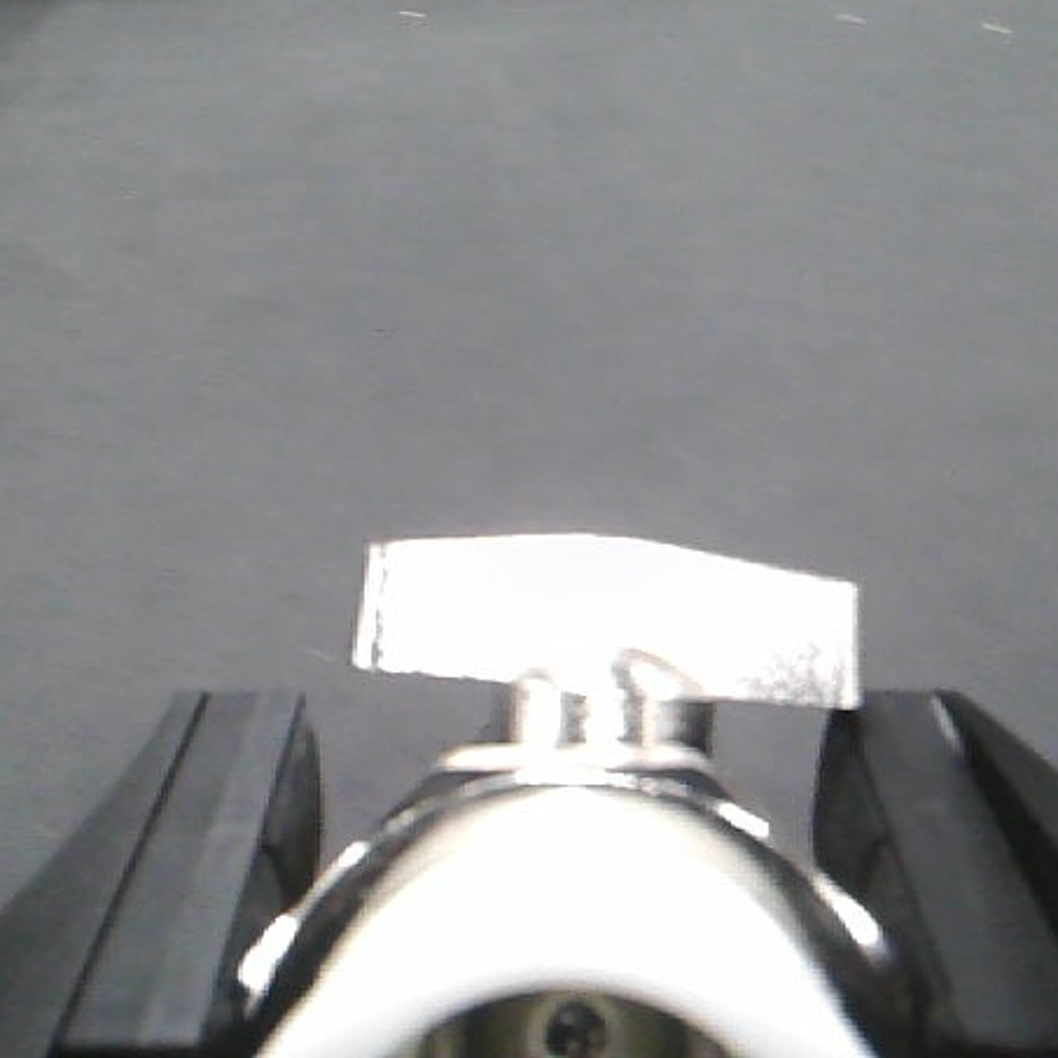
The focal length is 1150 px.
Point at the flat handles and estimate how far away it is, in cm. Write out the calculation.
Pixel: (603, 615)
Endpoints: (361, 599), (857, 630)
Span in the image = √((857 − 361)² + (630 − 599)²) = 497 px
Real span ≈ 4.9 cm
Depth = focal length × real span ÷ span in the image = 1150 × 4.9 ÷ 497 = 11.3 cm
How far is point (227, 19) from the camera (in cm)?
88.2
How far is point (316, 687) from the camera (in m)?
0.42
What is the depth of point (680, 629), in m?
0.11
